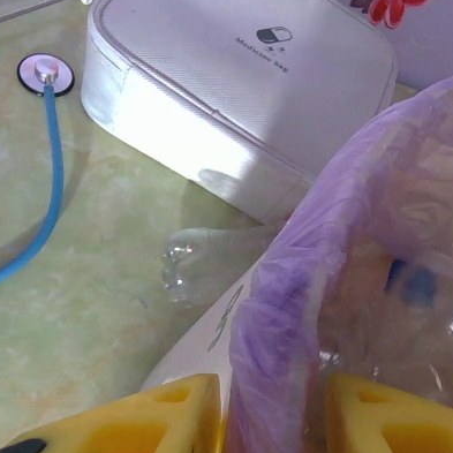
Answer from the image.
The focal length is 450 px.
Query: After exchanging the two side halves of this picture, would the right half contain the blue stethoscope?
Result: yes
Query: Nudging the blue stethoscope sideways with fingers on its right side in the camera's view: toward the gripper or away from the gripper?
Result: away from the gripper
